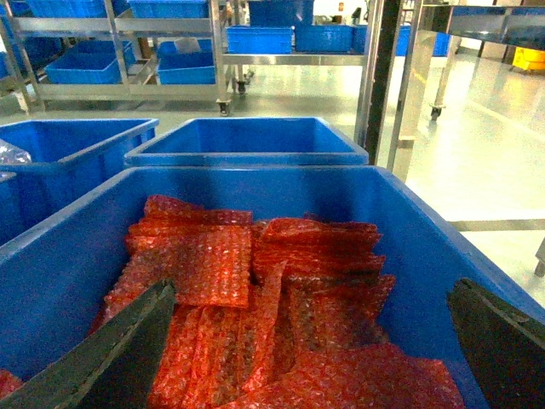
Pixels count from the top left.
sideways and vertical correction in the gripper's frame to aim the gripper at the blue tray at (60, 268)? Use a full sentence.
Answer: The in-plane displacement from the gripper axis to the blue tray at (60, 268) amounts to 19.6 centimeters to the left and 11.5 centimeters down.
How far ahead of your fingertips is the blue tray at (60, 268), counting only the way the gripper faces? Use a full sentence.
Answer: The remaining forward travel before the fingers are even with the blue tray at (60, 268) is 14.3 centimeters.
